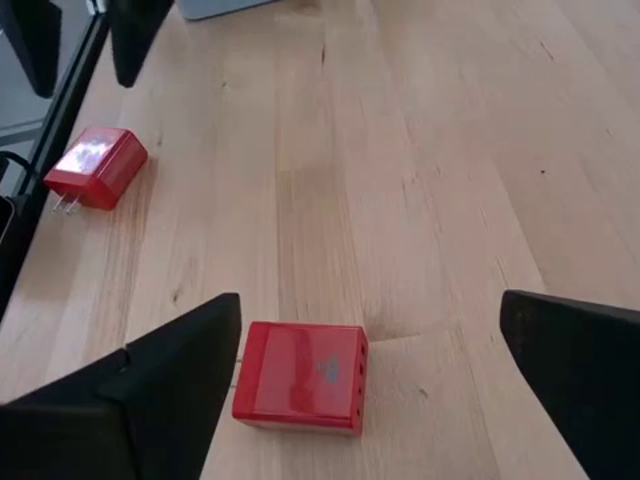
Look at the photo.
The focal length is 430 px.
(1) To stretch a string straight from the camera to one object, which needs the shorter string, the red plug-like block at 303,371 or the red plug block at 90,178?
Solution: the red plug-like block
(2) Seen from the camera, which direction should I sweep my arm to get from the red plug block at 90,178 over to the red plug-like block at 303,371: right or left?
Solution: right
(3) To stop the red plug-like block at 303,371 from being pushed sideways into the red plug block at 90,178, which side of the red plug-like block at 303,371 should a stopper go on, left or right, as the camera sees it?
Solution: left
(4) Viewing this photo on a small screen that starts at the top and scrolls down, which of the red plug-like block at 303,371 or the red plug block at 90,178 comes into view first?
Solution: the red plug block
